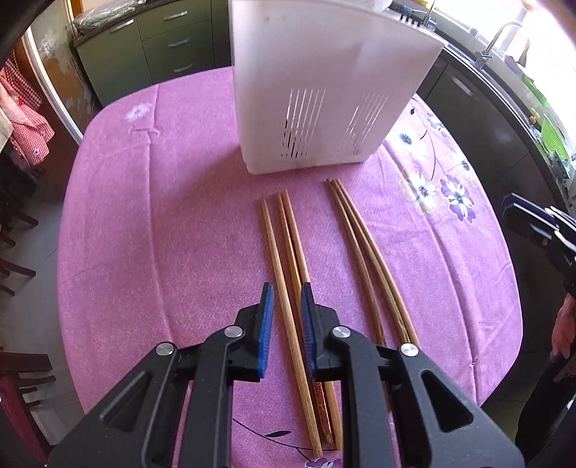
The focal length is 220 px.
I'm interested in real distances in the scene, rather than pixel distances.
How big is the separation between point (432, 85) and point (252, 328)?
923 millimetres

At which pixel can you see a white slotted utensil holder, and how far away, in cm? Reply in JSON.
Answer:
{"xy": [324, 90], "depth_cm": 11.8}

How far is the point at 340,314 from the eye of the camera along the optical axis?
164 millimetres

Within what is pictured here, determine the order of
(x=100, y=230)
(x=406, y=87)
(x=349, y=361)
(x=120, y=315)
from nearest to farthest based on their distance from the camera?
(x=349, y=361), (x=406, y=87), (x=120, y=315), (x=100, y=230)

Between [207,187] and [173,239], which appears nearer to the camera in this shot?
[173,239]

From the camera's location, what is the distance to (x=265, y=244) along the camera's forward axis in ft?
0.584

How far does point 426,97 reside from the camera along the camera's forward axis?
1.935ft

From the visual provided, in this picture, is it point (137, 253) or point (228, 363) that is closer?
point (228, 363)

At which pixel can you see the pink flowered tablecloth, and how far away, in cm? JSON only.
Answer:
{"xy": [162, 216], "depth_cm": 17.7}

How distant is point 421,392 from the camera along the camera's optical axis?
0.147 feet

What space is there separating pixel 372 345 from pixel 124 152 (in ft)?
0.958

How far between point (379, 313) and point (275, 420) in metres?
0.124

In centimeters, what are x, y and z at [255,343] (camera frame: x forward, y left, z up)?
(7.6, 1.2, -4.1)

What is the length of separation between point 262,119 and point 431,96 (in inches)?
33.00

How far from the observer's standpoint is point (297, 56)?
0.294 ft

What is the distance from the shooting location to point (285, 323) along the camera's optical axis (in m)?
0.157

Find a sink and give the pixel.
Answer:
(481, 62)

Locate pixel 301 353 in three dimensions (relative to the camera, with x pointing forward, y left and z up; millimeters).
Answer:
(150, -12, -89)

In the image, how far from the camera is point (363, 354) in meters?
0.066

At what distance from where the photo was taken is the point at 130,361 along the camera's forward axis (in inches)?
5.07
